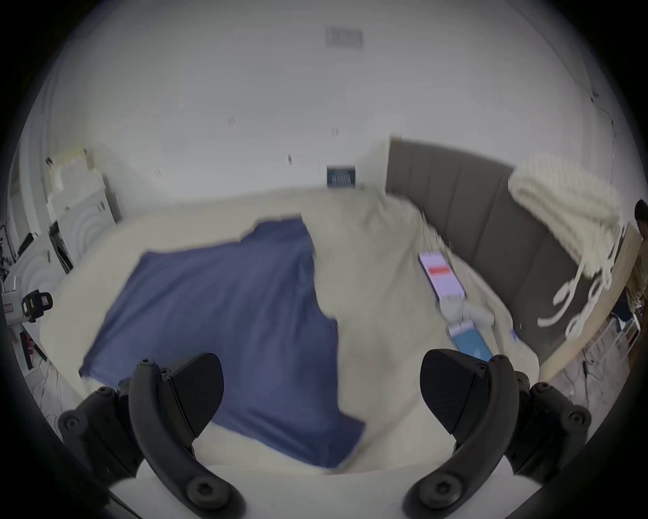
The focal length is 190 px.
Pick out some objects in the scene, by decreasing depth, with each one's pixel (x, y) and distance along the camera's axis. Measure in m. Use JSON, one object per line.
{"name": "smartphone", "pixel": [444, 281], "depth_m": 0.415}
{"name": "white game controller", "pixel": [454, 309], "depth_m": 0.330}
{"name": "smartphone", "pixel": [464, 335], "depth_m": 0.299}

